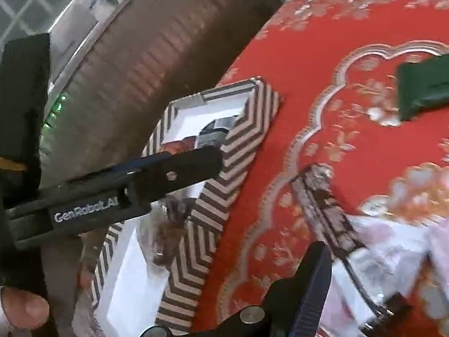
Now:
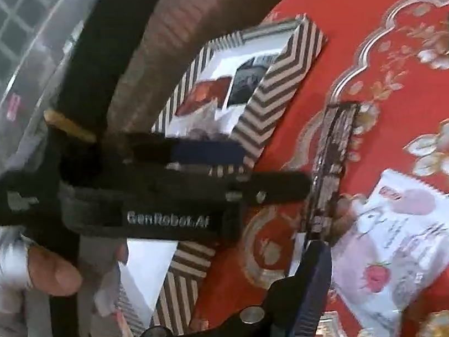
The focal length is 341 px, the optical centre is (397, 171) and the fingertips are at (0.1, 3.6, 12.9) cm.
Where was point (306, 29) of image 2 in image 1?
[262, 90]
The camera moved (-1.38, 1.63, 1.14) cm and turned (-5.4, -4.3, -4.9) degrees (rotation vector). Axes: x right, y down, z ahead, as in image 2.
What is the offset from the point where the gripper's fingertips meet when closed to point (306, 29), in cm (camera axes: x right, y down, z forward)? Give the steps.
Same point in image 1: (262, 90)
Lens distortion: too large to triangulate
Depth by eye: about 28.3 cm
Right of the camera: about -8.3 cm
Down from the camera: about -12.8 cm
Offset = (right, down, depth) - fingertips = (-8.3, -12.8, 28.3) - (0.1, 3.6, 12.9) = (-8.4, -16.4, 15.4) cm
Is that point where the fingertips would close? no
